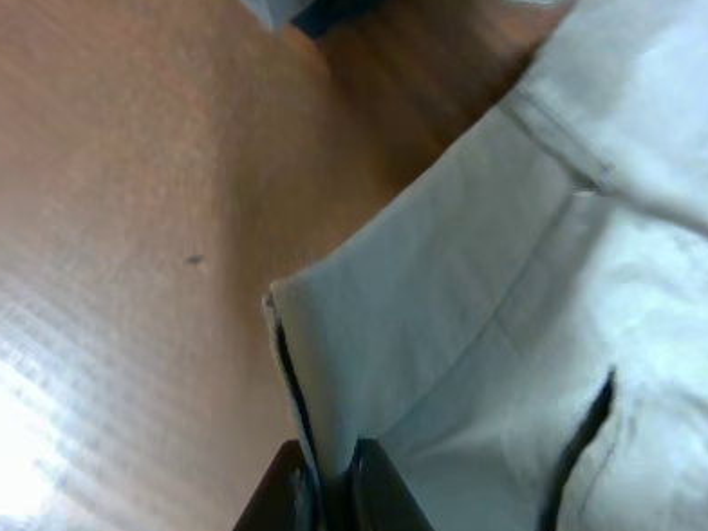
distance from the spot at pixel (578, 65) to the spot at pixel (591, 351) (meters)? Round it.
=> 0.13 meters
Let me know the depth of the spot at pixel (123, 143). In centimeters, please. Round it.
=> 20 centimeters
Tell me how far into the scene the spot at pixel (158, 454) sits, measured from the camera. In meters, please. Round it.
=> 0.21 meters
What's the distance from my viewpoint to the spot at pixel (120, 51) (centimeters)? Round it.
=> 20 centimeters
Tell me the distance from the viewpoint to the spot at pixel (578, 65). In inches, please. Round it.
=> 10 inches
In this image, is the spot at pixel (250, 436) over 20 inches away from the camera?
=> No
